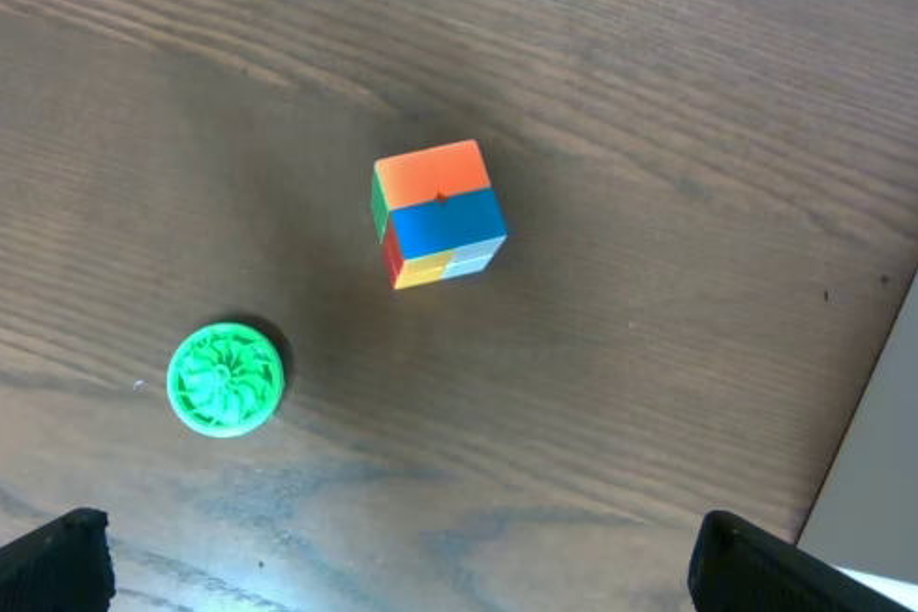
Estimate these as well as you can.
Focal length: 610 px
If I put my fingers on the left side of the green round toy, from the camera's view, are they between the green round toy and the multicoloured cube at (436, 213)?
no

To crop the multicoloured cube at (436, 213) out of this picture while leaving the green round toy in, which edge, right or left, should the crop come from?
right

Sliding a ruler held flat across the picture from its bottom edge upward, which of the green round toy or the multicoloured cube at (436, 213) does the ruler reach first?
the green round toy

In a y-up frame laid over the photo, is the y component of the offset vector from the green round toy toward the multicoloured cube at (436, 213) positive or negative?
positive

